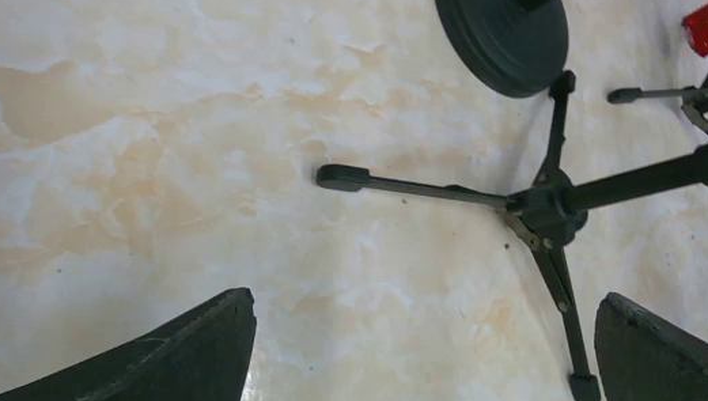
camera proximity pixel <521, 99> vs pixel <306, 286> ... pixel <306, 286>
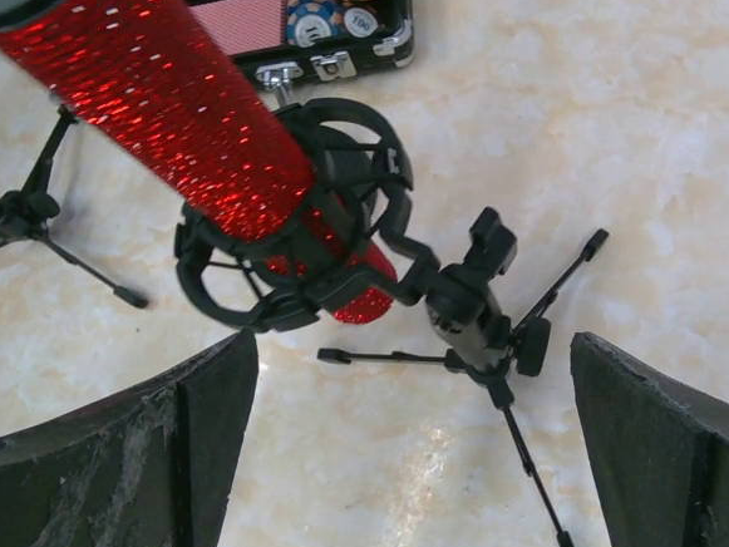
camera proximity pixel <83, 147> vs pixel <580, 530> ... pixel <580, 530>
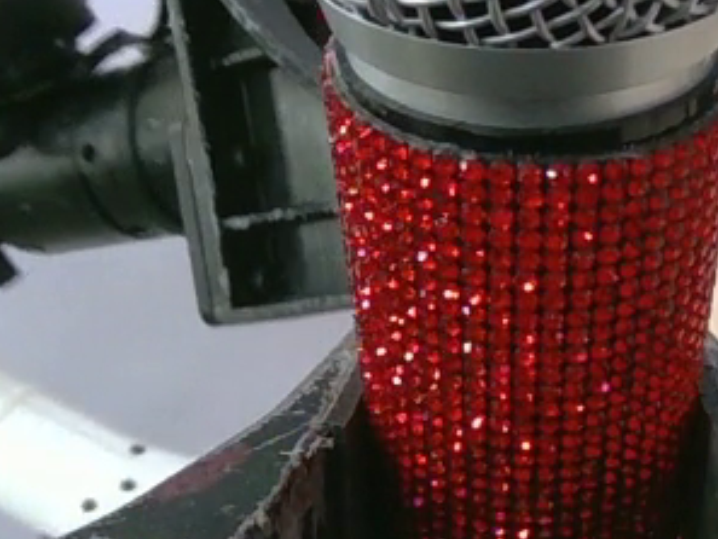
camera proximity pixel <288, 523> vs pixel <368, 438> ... pixel <288, 523>
